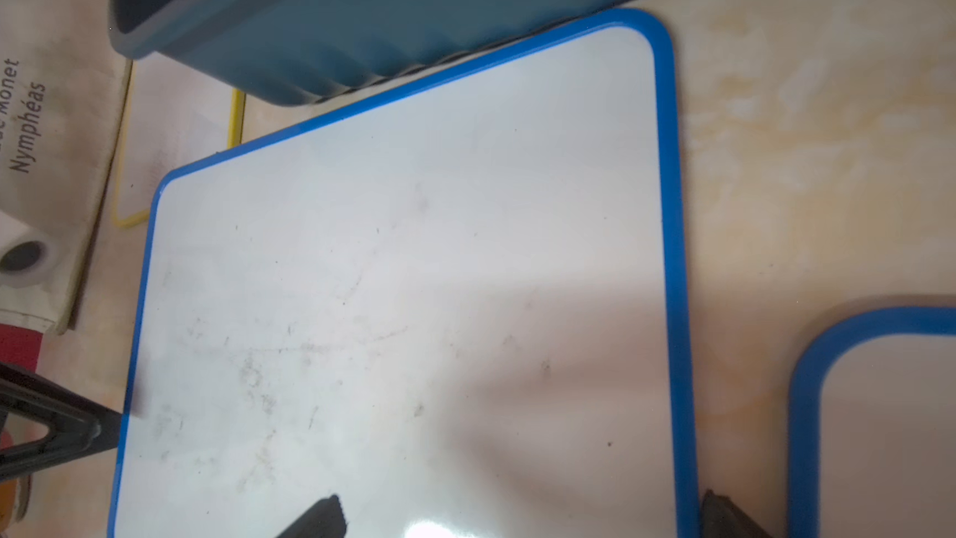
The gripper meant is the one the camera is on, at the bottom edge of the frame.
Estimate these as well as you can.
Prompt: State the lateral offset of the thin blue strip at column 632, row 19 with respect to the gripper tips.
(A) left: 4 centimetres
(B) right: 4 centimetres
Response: B

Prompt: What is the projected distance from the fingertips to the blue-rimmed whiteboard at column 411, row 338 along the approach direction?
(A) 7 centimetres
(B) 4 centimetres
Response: A

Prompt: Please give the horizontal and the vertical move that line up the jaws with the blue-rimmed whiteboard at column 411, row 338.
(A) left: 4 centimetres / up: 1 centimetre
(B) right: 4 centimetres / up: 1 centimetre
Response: A

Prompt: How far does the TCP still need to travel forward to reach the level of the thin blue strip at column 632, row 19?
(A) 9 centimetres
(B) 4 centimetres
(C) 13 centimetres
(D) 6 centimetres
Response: A

